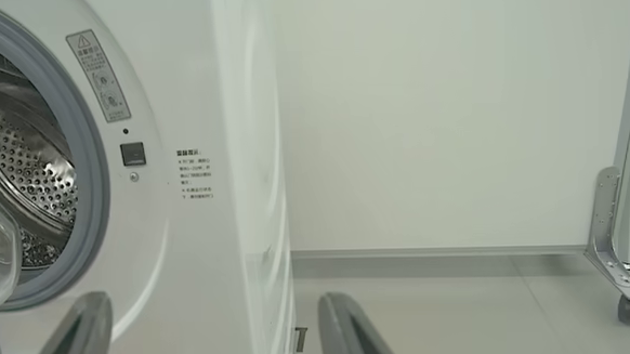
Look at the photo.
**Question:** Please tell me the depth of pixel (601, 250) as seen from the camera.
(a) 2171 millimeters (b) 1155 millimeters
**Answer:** (b)

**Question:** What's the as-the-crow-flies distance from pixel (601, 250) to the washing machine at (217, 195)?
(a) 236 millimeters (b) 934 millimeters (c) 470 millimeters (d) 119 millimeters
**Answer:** (b)

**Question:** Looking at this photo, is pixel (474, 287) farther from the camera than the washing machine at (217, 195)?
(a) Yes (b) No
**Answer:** (a)

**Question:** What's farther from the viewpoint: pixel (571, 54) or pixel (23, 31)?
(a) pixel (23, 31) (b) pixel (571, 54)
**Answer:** (b)

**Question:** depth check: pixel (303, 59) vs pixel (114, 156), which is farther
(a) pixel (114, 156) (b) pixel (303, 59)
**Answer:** (b)

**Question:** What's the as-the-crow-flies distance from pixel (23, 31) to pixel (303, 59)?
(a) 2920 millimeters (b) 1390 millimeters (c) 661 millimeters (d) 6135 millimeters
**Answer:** (c)

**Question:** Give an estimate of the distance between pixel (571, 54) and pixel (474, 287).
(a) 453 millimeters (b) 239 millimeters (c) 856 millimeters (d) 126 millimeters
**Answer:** (a)

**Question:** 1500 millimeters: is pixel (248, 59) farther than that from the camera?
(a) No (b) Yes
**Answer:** (a)

